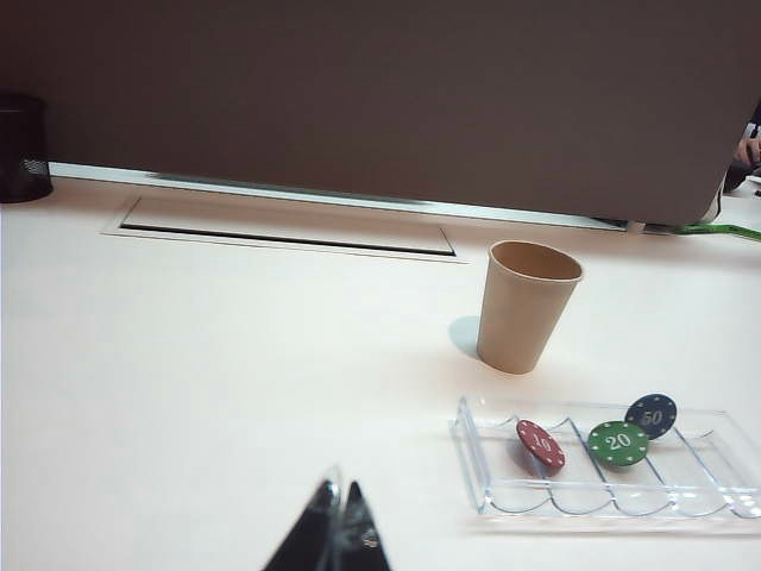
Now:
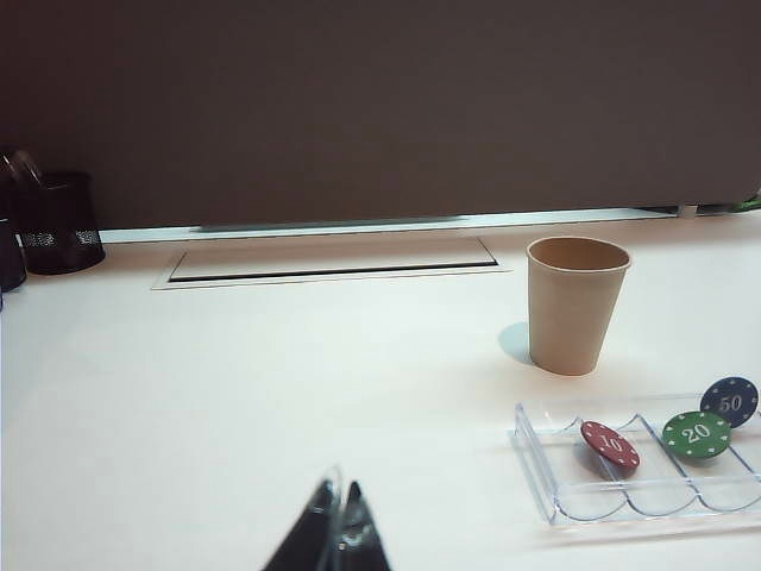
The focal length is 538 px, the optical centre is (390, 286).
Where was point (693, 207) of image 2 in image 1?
[641, 224]
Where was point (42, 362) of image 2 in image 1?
out of view
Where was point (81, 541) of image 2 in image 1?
[17, 490]
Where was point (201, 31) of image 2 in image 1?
out of view
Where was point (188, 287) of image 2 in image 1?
[141, 236]
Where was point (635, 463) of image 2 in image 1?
[561, 463]
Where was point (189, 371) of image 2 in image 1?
[138, 326]
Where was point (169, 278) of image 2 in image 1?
[121, 224]
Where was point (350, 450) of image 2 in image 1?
[297, 424]
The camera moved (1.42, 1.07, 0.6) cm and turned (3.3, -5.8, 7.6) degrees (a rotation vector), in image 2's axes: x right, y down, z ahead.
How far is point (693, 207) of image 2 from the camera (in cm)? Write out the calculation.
In image 1: (641, 224)
Lens distortion: small
Corrected for the turn = (641, 224) rotated by (-3.3, 5.8, -7.6) degrees = (700, 215)
Disparity in y = 215 - 207 = 8 px, too small to triangulate
Depth by eye ~ 76.3 cm
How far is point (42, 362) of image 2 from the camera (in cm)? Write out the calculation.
In image 1: out of view, so can't triangulate
Depth by eye ~ 44.6 cm
